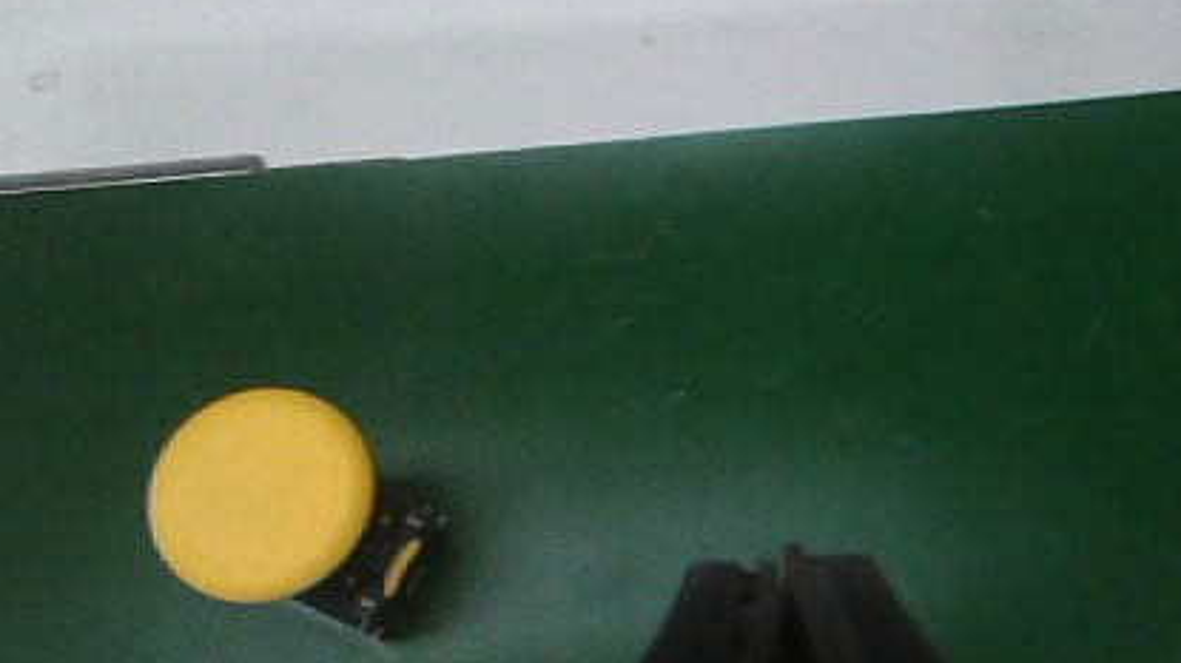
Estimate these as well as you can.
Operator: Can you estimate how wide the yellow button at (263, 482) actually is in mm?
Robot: about 41 millimetres
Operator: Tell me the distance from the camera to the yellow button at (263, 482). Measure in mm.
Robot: about 263 millimetres
